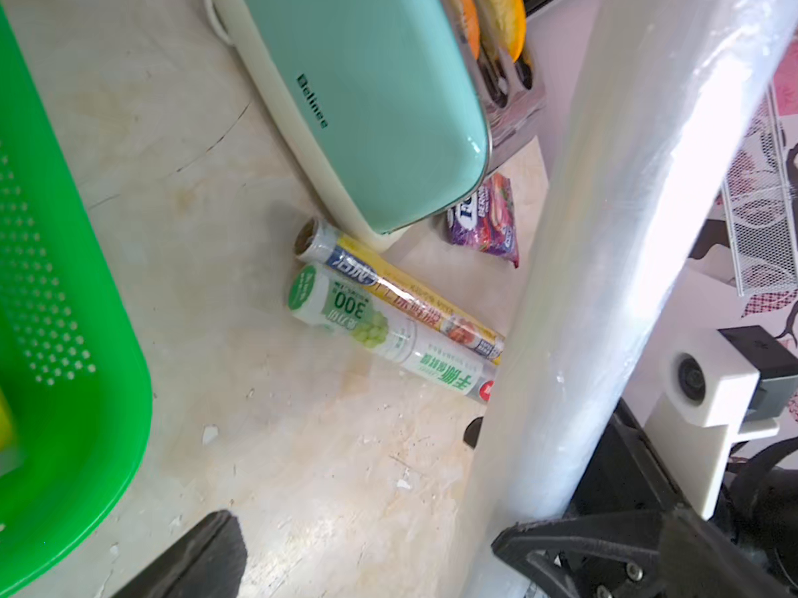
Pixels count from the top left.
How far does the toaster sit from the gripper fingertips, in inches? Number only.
13.4
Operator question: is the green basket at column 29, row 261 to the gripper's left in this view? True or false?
True.
